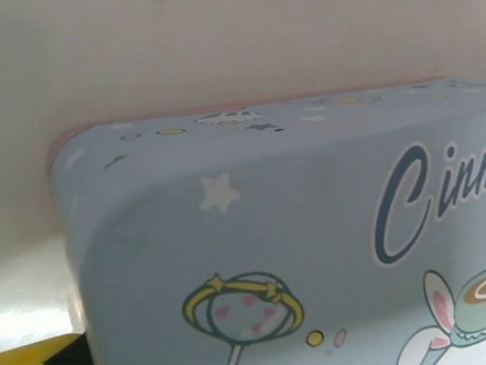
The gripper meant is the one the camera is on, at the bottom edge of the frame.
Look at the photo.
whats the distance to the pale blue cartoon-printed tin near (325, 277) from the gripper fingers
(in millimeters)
23 millimeters
